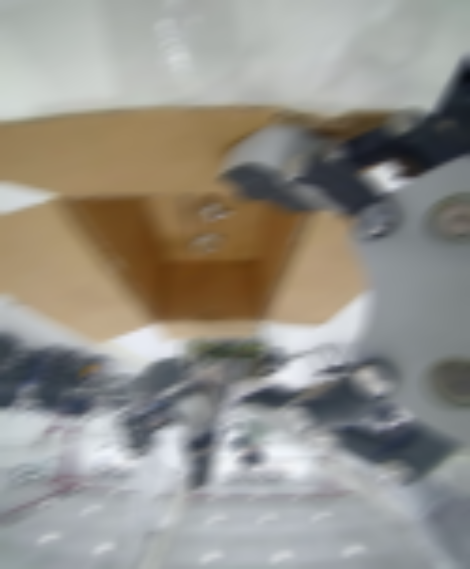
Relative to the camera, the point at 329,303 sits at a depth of 13.7 inches.
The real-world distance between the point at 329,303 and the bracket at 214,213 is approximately 9.7 inches.
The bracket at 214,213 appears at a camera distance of 14.1 inches.
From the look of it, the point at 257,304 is 18.7 inches from the camera.
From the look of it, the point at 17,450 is 162.3 inches from the camera.
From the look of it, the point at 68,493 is 184.2 inches from the camera.
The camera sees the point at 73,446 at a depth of 199.6 inches.
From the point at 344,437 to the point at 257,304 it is 15.9 inches.
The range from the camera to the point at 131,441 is 11.4 inches.
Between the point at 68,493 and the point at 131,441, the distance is 293.3 inches.
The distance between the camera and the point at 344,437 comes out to 2.8 inches.
